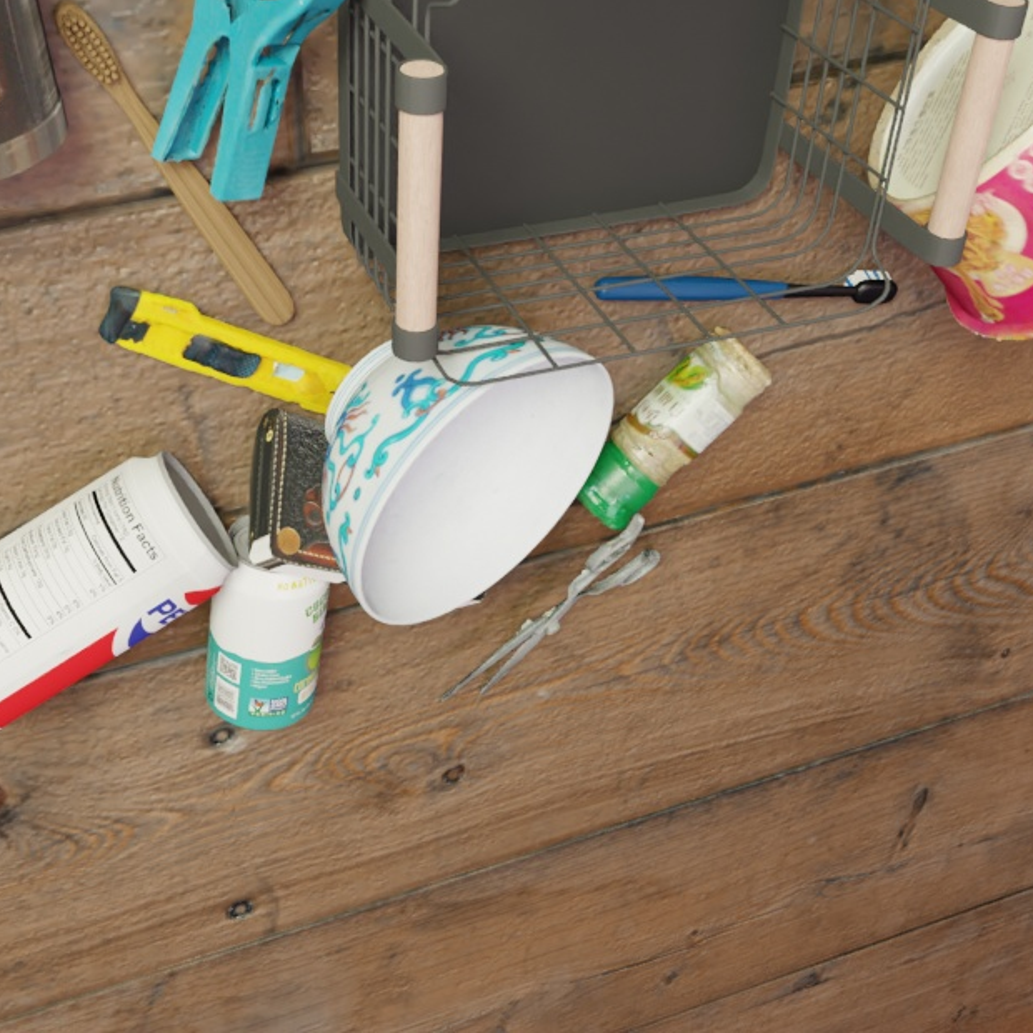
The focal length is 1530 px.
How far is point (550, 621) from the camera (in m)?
0.79
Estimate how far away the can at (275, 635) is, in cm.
73.1
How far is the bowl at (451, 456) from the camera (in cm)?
66.3
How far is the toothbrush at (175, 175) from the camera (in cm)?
60.5
